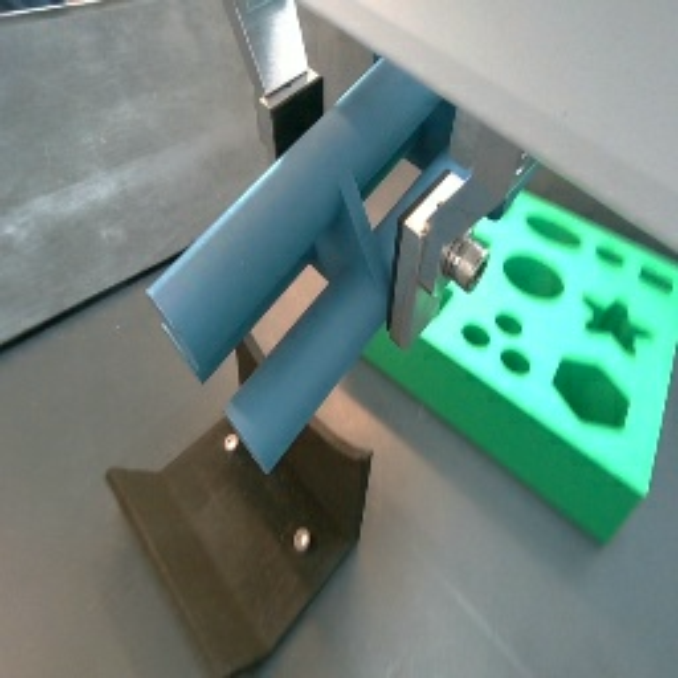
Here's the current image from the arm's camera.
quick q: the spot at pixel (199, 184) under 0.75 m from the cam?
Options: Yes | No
Yes
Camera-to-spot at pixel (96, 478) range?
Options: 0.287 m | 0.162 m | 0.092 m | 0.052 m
0.287 m
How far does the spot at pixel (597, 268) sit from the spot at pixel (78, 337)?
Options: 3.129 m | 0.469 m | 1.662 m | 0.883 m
0.469 m
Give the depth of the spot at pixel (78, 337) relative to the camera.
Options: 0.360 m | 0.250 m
0.360 m
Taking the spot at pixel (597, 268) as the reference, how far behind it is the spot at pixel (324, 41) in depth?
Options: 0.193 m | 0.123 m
0.193 m
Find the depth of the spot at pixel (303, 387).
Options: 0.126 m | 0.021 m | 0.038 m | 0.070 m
0.126 m
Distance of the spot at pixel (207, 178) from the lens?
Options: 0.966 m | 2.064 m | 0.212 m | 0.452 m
0.452 m
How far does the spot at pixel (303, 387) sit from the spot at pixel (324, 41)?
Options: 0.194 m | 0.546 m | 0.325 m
0.546 m
